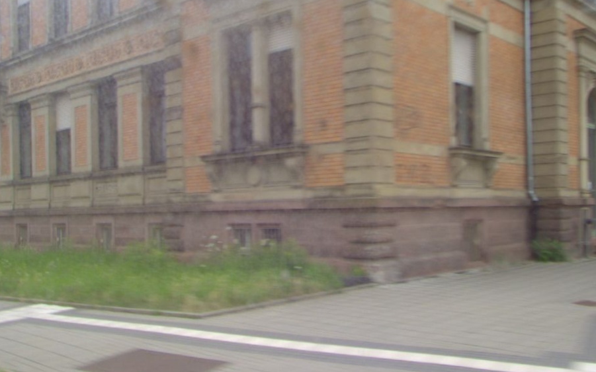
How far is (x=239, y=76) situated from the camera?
14.9 m

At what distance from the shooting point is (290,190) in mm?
12968

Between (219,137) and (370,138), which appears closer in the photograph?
(370,138)

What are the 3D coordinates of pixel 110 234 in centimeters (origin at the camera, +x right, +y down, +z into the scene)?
(-559, 140, 1899)

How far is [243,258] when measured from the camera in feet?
40.3

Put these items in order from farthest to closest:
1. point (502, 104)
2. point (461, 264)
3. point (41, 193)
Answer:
point (41, 193) → point (502, 104) → point (461, 264)

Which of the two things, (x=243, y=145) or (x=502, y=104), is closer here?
(x=243, y=145)

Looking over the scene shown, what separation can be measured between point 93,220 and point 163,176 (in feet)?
11.4

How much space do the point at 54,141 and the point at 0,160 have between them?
3.72 metres

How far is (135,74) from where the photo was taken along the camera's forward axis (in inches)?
703

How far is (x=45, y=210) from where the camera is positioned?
20.9 m

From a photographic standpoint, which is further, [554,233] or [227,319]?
[554,233]

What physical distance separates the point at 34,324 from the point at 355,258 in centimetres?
581

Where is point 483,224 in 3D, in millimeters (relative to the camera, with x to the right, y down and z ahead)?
(4178, 848, 14876)

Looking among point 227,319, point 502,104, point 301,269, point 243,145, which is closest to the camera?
point 227,319

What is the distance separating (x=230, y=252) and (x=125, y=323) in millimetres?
4245

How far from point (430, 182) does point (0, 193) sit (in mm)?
16785

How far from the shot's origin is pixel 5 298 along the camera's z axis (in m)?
10.5

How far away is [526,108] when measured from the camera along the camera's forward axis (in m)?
17.0

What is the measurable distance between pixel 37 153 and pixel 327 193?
521 inches

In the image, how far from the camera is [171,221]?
50.4ft

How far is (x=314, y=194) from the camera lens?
41.3 feet

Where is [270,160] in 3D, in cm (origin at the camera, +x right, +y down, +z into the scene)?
(-57, -51, 1339)
